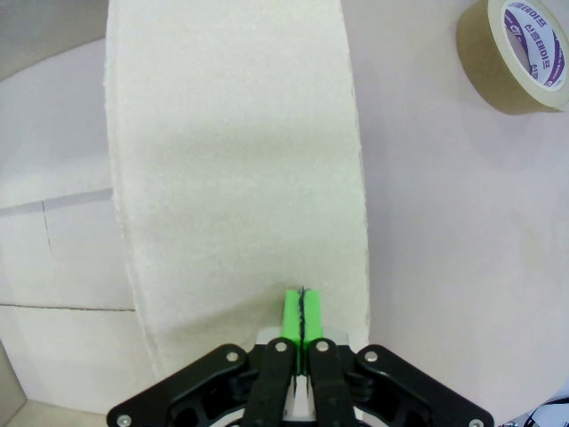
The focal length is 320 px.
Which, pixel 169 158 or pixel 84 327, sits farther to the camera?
pixel 84 327

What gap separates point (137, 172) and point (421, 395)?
13.0 cm

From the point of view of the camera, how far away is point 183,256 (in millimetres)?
124

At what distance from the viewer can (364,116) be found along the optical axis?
8.57 inches

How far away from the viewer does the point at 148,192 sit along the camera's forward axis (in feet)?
0.398

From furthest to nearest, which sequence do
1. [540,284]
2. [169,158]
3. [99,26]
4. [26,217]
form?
[540,284] → [26,217] → [99,26] → [169,158]

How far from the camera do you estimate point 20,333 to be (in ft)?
0.741

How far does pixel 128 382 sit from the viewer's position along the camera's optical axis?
9.36 inches

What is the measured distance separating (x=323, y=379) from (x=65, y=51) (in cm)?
29.0

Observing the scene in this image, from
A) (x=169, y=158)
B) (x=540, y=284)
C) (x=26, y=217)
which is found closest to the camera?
(x=169, y=158)

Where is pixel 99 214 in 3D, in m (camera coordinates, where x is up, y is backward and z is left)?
(0.005, -0.217, 0.144)

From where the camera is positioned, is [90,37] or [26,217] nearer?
[90,37]

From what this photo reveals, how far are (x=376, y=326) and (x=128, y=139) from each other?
0.731ft

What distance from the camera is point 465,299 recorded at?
245 millimetres

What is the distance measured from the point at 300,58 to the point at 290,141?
0.115 feet

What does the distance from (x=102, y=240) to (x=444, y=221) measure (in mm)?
271

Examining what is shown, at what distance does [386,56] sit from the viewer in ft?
0.691

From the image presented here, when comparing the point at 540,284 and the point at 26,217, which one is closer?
the point at 26,217

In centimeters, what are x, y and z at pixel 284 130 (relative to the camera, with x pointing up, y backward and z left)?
(3.6, -12.1, 0.0)

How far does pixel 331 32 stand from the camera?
116 millimetres

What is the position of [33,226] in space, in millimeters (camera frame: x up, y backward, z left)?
(-5, -214, 219)

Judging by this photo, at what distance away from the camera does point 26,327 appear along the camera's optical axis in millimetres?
225

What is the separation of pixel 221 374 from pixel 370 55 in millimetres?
226
